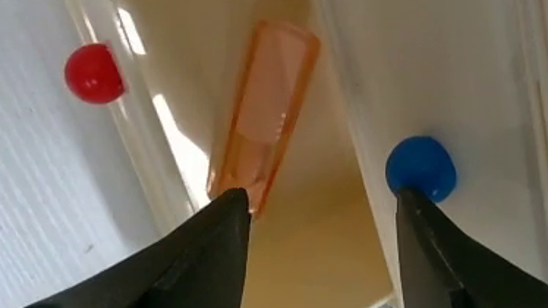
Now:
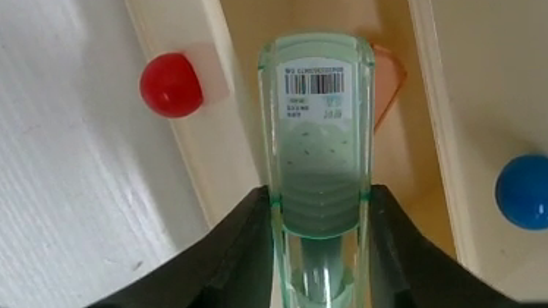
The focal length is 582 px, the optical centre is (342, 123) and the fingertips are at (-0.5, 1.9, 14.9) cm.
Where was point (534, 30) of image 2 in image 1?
[405, 16]
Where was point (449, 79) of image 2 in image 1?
[353, 66]
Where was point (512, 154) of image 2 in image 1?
[408, 136]
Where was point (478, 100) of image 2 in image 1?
[380, 85]
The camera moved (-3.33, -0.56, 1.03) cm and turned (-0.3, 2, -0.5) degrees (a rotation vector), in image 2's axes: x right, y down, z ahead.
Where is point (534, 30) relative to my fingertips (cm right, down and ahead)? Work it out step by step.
Same point in image 1: (405, 16)
Lens distortion: small
Without the rotation = (405, 16) rotated by (0.3, -2, 0.5) degrees = (386, 14)
Shift in x = 386 − 534 = -148 px
Pixels from centre = 386 − 342 = 44 px
Depth = (focal length × move right − pixels from centre × move ahead) / shift = (582 × (-3.33) − 44 × 1.03) / (-148) = (-1938.06 − 45.32) / (-148) = -1983.38 / (-148) = 13.4 cm
Right of the camera = (x − centre x) × depth / focal length = (534 − 342) × 13.4 / 582 = 4.4 cm
Down from the camera = (y − centre y) × depth / focal length = (30 − 123) × 13.4 / 582 = -2.1 cm
Offset = (right, down, depth) − fingertips = (4.4, -2.1, 13.4) − (-0.5, 1.9, 14.9) = (4.9, -4.0, -1.5) cm
If I closed now, would that point be between the fingertips? no
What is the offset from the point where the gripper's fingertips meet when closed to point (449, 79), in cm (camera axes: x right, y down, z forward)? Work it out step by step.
Same point in image 1: (353, 66)
Lens distortion: small
Without the rotation = (353, 66) rotated by (0.3, -2, 0.5) degrees = (333, 63)
Shift in x = 333 − 449 = -116 px
Pixels from centre = 333 − 342 = -9 px
Depth = (focal length × move right − pixels from centre × move ahead) / shift = (582 × (-3.33) − (-9) × 1.03) / (-116) = (-1938.06 − (-9.27)) / (-116) = -1928.79 / (-116) = 16.6 cm
Right of the camera = (x − centre x) × depth / focal length = (449 − 342) × 16.6 / 582 = 3.1 cm
Down from the camera = (y − centre y) × depth / focal length = (79 − 123) × 16.6 / 582 = -1.3 cm
Offset = (right, down, depth) − fingertips = (3.1, -1.3, 16.6) − (-0.5, 1.9, 14.9) = (3.6, -3.2, 1.7) cm
If I closed now, would that point be between the fingertips? no
